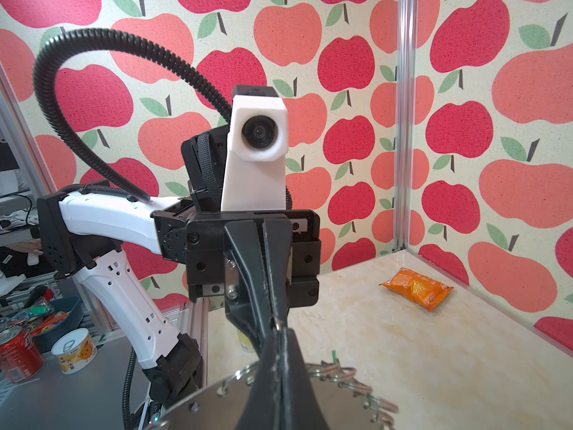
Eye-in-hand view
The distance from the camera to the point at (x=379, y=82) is 73.9 centimetres.
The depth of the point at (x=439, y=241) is 78.3 centimetres.
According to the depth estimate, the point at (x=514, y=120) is 52.8 centimetres from the camera.
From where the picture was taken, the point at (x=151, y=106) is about 59.1 centimetres away.
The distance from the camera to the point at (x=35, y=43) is 49.6 centimetres.
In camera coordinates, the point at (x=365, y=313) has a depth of 65.4 centimetres.
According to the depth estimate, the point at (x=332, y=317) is 65.6 centimetres from the camera.
